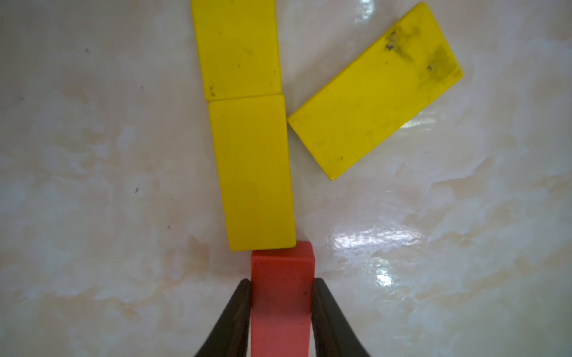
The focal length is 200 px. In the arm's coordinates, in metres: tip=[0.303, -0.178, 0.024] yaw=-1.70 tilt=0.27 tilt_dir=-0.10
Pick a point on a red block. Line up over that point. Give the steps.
Red block: at (281, 296)
Where the gripper would land: (283, 288)
Gap right in the picture: about 0.000 m
Gap up in the picture: about 0.000 m
Picture right, in the arm's axes = (cos(yaw), sin(yaw)) = (cos(-1.70), sin(-1.70)) = (-0.129, -0.992)
Picture up, in the arm's axes = (-sin(yaw), cos(yaw)) = (0.992, -0.129)
Move = gap right * picture right + gap up * picture up = 0.000 * (-0.129, -0.992) + 0.000 * (0.992, -0.129) = (0.000, 0.000) m
New position = tip + move = (0.303, -0.178) + (0.000, 0.000) = (0.303, -0.178) m
Length of the move = sqrt(0.000^2 + 0.000^2) = 0.000 m
Lined up already (within 0.02 m)? 0.000 < 0.02, so yes
